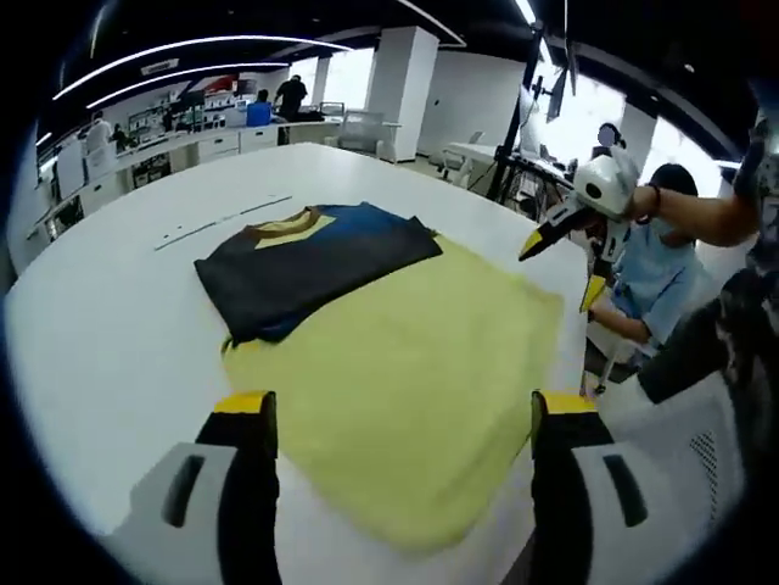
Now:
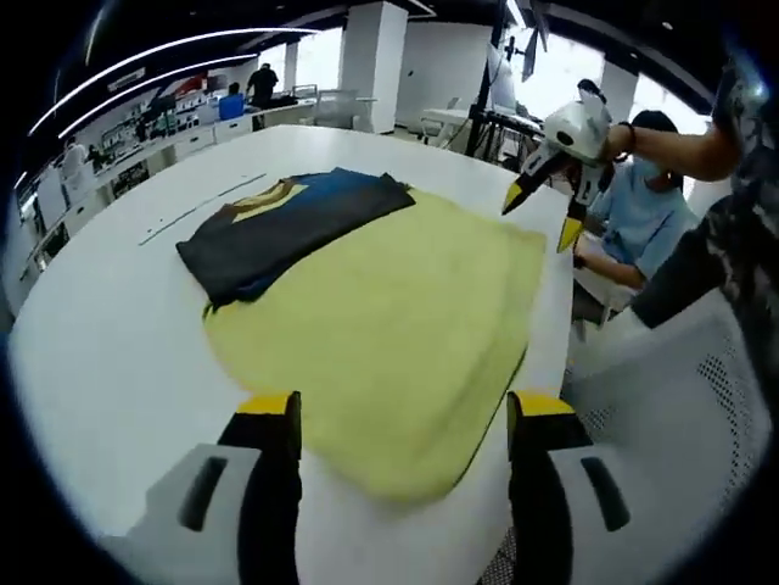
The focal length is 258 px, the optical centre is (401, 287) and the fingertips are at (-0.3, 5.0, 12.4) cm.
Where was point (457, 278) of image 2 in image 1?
[480, 340]
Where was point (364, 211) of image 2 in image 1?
[392, 257]
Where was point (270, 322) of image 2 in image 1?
[293, 367]
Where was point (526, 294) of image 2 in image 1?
[543, 359]
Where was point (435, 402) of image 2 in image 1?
[454, 463]
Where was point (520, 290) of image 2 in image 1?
[537, 355]
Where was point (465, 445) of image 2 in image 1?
[478, 502]
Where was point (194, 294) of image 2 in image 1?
[211, 321]
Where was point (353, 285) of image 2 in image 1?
[379, 340]
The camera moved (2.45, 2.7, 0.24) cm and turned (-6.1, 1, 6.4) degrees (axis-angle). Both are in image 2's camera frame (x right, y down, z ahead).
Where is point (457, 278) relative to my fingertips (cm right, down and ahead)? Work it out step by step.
Match in image 1: (480, 340)
Lens distortion: too large to triangulate
Estimated depth: about 25.5 cm
Right of the camera = (x - centre x) * depth / focal length = (457 - 401) * 25.5 / 258 = 5.5 cm
Down from the camera = (y - centre y) * depth / focal length = (278 - 287) * 25.5 / 258 = -0.9 cm
From the fingertips = (right, down, depth) - fingertips = (5.5, -0.9, 25.5) - (-0.3, 5.0, 12.4) = (5.8, -5.9, 13.1) cm
Between the fingers? no
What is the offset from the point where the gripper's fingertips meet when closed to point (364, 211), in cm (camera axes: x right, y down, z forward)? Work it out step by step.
Match in image 1: (392, 257)
Lens distortion: too large to triangulate
Estimated depth: about 32.9 cm
Right of the camera: about -4.8 cm
Down from the camera: about -10.1 cm
From the fingertips = (right, down, depth) - fingertips = (-4.8, -10.1, 32.9) - (-0.3, 5.0, 12.4) = (-4.5, -15.1, 20.5) cm
Between the fingers? no
